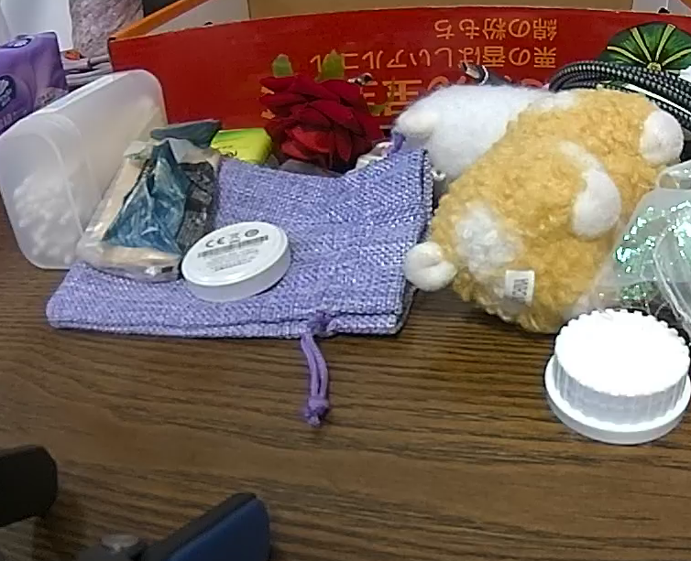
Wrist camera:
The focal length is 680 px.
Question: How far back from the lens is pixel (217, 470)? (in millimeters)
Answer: 177

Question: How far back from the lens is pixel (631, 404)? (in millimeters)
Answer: 157

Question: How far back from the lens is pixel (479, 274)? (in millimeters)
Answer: 188

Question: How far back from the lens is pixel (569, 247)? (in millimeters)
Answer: 180

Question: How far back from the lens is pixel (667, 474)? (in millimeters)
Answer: 151

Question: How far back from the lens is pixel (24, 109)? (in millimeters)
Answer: 442

